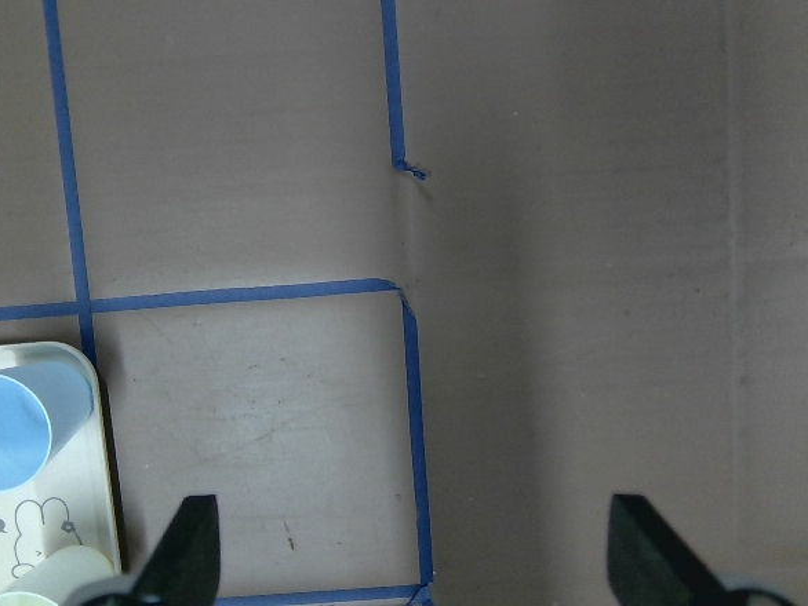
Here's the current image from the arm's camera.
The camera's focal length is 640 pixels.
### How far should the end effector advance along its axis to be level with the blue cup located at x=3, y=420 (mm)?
Around 288 millimeters.

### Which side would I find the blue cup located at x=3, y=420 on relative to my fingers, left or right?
Left.

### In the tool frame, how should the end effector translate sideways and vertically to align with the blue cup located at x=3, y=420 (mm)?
Left: 277 millimeters, down: 78 millimeters.

